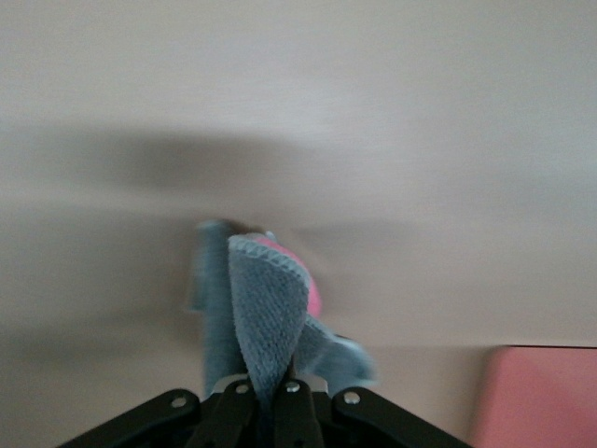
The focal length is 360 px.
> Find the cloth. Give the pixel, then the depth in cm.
(263,313), 13 centimeters
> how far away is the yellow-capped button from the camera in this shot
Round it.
I can't answer that: there isn't a yellow-capped button in the photo.
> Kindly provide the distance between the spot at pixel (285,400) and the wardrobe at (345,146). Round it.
I can't answer that: there isn't a wardrobe in the photo.
